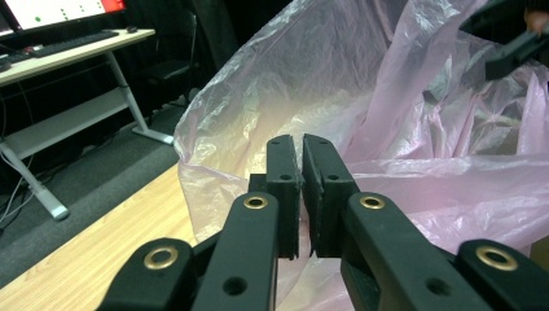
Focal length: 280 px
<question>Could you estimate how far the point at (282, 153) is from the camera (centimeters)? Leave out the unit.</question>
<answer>10.7</answer>
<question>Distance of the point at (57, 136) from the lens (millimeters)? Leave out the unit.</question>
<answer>1741</answer>
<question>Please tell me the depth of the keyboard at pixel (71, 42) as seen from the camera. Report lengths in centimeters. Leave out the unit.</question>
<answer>154.9</answer>
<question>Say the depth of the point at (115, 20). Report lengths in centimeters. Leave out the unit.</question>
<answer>192.7</answer>
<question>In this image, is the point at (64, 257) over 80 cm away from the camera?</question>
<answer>No.</answer>
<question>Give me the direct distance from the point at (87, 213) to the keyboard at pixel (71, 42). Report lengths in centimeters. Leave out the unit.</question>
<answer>95.1</answer>
